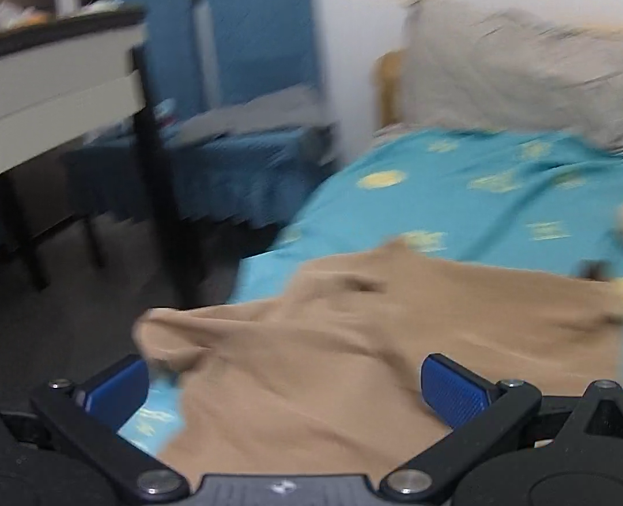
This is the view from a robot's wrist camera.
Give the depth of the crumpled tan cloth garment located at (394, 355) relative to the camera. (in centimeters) 32.4
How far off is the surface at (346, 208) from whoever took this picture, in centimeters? 65.8
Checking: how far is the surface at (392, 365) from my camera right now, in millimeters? 324
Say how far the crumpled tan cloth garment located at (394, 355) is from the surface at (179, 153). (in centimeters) 88.2
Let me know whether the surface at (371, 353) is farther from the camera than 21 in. No
